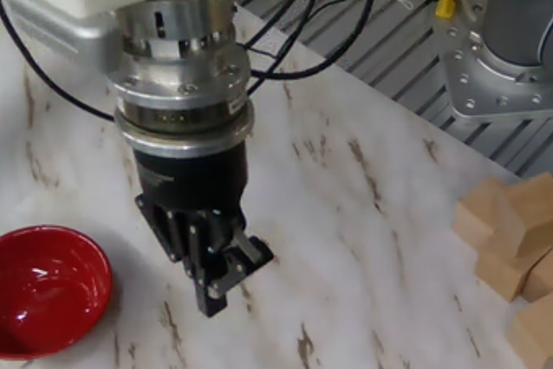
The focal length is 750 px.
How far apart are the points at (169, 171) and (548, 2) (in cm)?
60.2
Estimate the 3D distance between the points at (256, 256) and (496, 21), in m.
0.59
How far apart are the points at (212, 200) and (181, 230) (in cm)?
6.1
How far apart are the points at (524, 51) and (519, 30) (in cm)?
3.4
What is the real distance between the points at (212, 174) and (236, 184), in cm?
2.5
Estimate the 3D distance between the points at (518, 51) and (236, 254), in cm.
59.5
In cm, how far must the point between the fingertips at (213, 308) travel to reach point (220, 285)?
6.2
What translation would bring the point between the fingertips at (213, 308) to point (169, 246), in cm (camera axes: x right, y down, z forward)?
-2.7, -4.9, -3.3
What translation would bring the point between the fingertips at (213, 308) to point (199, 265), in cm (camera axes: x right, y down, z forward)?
0.2, -3.3, -6.0
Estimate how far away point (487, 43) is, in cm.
100.5
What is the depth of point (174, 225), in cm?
54.6
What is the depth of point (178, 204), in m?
0.50
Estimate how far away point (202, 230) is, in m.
0.53
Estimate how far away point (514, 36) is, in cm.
95.2
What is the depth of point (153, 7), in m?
0.42
